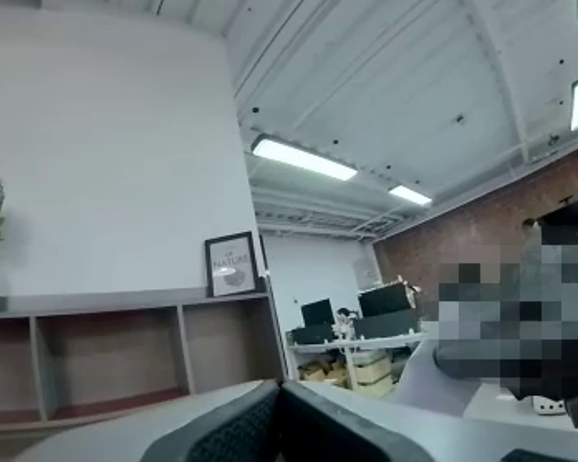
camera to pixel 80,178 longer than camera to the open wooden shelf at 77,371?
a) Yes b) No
a)
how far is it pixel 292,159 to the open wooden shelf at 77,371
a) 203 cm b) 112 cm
a)
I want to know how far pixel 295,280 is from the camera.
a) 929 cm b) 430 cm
b)
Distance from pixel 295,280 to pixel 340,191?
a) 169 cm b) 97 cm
a)
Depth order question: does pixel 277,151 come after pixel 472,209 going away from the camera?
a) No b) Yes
a)
